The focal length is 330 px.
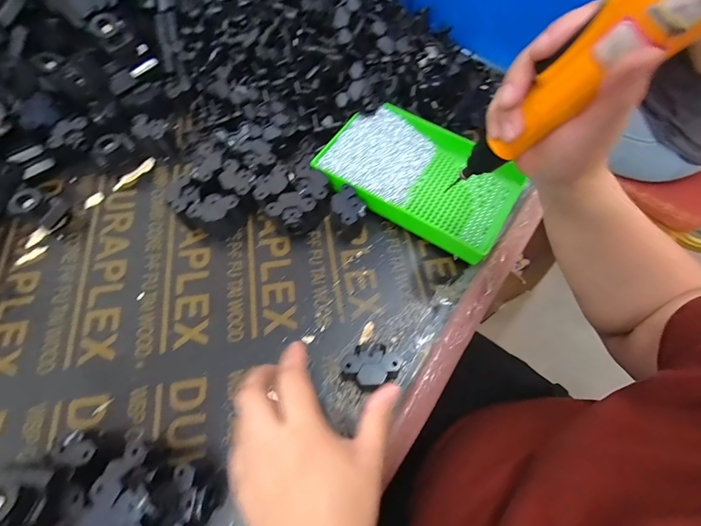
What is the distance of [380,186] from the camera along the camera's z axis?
0.43 meters

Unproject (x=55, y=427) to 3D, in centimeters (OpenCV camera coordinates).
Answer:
(-28.8, 16.2, 33.7)

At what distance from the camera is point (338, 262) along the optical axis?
413mm

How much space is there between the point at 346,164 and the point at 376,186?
4.8cm

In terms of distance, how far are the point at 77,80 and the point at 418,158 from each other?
47.3cm

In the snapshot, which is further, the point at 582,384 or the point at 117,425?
the point at 582,384

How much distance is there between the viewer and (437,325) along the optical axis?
37.2 cm

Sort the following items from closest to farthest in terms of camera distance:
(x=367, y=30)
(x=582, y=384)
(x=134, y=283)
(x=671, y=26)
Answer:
(x=671, y=26) → (x=134, y=283) → (x=367, y=30) → (x=582, y=384)

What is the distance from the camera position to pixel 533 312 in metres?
1.01

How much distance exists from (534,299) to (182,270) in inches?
37.81

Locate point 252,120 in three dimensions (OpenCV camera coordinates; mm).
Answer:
(-137, -200, 481)

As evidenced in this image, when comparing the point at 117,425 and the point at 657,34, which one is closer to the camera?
the point at 657,34

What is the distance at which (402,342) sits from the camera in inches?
14.53

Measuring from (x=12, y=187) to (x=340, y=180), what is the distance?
1.363 ft

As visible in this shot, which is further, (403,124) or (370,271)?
(403,124)

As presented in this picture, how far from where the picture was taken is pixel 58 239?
17.21 inches

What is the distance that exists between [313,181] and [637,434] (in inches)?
14.95

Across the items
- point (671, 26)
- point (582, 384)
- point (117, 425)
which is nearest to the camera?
point (671, 26)

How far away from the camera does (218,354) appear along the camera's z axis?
37.0 centimetres

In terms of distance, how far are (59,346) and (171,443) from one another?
0.567 ft

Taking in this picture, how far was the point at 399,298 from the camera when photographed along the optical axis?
0.39m

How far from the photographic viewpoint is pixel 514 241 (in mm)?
410

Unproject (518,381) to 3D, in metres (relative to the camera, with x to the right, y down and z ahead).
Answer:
(0.270, 0.190, 0.522)
